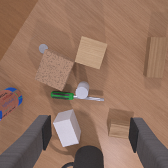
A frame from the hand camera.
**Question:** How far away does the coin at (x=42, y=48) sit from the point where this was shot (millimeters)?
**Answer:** I'd estimate 339 mm.

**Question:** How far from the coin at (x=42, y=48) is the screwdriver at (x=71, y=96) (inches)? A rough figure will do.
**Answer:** Roughly 5 in.

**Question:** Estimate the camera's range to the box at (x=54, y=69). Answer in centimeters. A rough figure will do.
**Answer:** I'd say 32 cm.

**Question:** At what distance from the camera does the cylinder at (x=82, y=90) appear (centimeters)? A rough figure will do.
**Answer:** I'd estimate 32 cm.

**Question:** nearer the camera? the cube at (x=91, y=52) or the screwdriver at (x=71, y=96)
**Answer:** The closer one is the cube.

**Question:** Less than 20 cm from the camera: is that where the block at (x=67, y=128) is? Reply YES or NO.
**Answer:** NO

